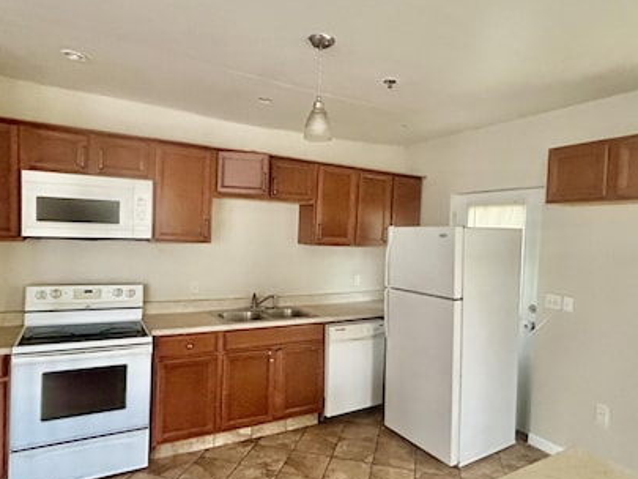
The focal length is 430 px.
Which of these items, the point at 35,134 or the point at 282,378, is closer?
the point at 35,134

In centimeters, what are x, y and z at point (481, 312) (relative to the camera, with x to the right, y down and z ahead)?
(117, 53, 309)

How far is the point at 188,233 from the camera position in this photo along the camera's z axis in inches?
133

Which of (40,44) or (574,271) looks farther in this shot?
(574,271)

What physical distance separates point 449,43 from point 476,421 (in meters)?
2.51

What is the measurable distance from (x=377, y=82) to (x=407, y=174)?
1.92 m

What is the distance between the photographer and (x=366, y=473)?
295 cm

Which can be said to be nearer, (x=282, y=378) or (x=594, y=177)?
(x=594, y=177)

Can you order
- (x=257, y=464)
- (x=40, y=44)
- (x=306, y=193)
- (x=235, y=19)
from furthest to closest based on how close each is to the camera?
(x=306, y=193) > (x=257, y=464) > (x=40, y=44) > (x=235, y=19)

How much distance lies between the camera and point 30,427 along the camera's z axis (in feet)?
8.48

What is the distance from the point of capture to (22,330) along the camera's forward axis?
2.95 m

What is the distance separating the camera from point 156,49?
8.13 ft

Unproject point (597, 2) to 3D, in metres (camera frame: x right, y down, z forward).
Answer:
(1.17, -0.99, 1.83)

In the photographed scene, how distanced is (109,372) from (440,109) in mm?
3064

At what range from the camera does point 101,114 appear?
339 cm

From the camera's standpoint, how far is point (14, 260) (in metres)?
3.09

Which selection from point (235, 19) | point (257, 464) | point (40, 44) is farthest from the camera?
point (257, 464)

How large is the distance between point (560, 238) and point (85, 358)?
341cm

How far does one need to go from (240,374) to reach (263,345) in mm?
276

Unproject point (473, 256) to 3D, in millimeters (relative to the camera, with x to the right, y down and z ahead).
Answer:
(1093, 122, 3048)

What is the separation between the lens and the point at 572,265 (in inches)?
124

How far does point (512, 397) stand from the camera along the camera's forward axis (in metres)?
3.29

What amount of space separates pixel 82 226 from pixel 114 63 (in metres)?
1.07
